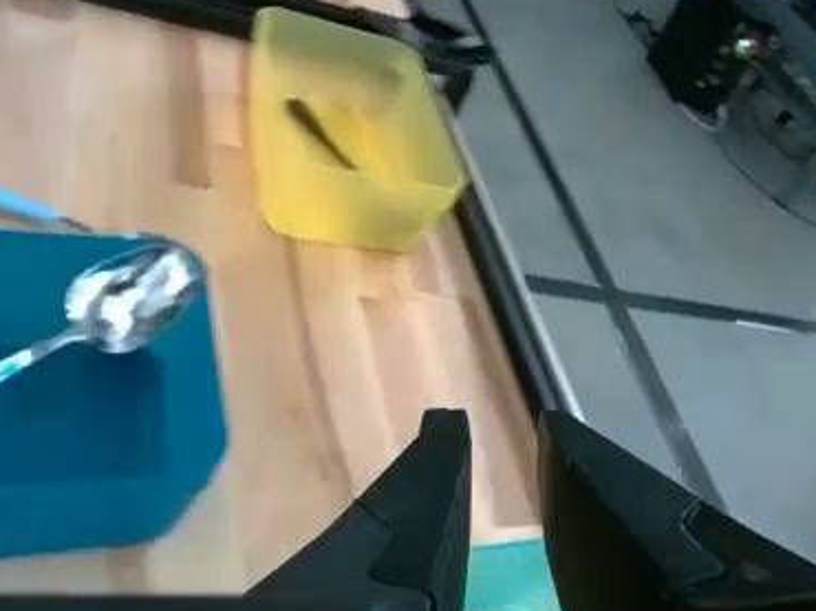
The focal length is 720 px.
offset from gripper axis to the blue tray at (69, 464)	left: 17.9 cm, down: 11.1 cm
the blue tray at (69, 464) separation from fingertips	27.6 cm
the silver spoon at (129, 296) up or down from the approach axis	down
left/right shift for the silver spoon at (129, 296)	left: 15.2 cm
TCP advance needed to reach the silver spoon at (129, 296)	20.4 cm
